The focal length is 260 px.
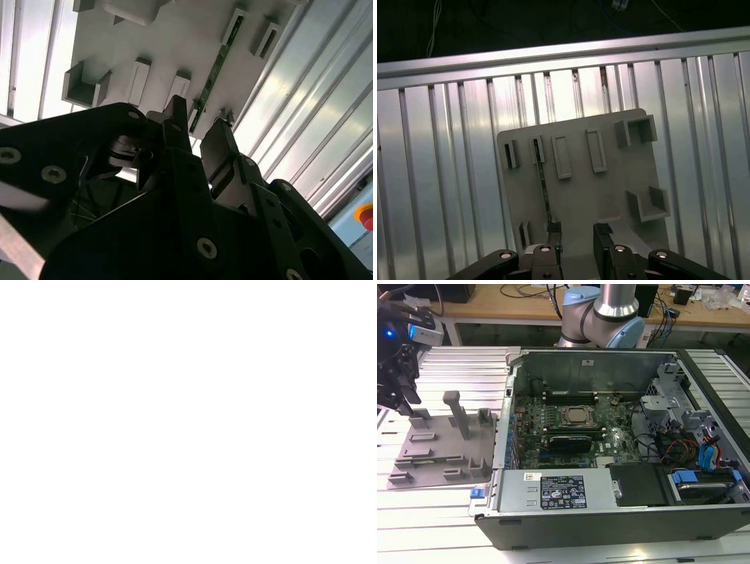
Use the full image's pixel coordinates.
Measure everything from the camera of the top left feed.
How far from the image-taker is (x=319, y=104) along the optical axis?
0.32m

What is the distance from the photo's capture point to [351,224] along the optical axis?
1.237 feet

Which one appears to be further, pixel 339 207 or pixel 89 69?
pixel 339 207

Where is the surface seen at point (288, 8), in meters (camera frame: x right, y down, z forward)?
(0.101, -0.131, 0.258)

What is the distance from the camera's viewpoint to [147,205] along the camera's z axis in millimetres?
80

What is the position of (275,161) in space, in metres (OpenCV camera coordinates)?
(0.122, 0.030, 0.366)

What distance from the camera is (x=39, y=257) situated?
61 millimetres

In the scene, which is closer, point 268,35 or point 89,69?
point 268,35

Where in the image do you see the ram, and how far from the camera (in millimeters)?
[217, 71], 289 millimeters

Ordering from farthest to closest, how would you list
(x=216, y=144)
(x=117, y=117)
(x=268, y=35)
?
(x=268, y=35), (x=216, y=144), (x=117, y=117)

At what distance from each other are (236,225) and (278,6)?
0.804ft

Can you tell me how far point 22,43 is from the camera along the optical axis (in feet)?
0.95

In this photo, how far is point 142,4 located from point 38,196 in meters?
0.11

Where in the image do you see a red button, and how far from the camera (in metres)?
[372,216], 0.344 metres

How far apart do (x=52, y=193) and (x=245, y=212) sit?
65mm

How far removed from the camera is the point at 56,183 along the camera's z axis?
0.224 ft

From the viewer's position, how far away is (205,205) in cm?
7.9

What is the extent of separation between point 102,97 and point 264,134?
0.684 ft

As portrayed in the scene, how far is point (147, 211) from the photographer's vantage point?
3.08 inches
